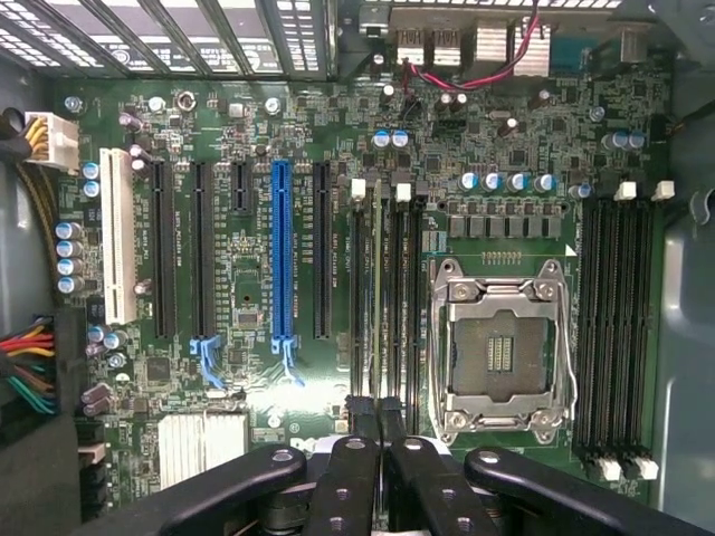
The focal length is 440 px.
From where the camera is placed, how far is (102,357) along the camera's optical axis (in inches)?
9.14

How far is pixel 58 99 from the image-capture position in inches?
8.75

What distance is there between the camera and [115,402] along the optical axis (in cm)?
23.5

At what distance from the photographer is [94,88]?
22.2cm

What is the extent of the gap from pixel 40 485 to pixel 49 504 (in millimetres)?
12

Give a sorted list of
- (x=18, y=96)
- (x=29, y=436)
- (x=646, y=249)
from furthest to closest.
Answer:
(x=646, y=249) → (x=18, y=96) → (x=29, y=436)

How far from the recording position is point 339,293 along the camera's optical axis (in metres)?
0.23

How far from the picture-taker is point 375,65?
0.22 m

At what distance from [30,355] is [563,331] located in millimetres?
266

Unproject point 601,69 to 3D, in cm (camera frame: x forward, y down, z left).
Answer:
(22.6, -10.6, -12.7)

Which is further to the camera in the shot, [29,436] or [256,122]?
[256,122]

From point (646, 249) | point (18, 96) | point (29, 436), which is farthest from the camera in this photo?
point (646, 249)

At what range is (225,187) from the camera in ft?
0.75

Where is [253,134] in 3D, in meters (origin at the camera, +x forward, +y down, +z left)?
(0.228, -0.072, 0.054)

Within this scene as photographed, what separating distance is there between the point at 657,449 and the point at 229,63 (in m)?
0.31

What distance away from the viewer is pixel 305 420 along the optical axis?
0.24m

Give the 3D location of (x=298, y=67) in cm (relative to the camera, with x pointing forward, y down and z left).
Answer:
(21.0, -9.9, 2.8)

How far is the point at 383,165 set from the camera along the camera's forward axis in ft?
0.76

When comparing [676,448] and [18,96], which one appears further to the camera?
[676,448]

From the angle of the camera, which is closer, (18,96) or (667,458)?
(18,96)

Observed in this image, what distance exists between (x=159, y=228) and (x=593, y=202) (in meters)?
0.23

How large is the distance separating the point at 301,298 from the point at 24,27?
0.534ft

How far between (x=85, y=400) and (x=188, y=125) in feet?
0.49
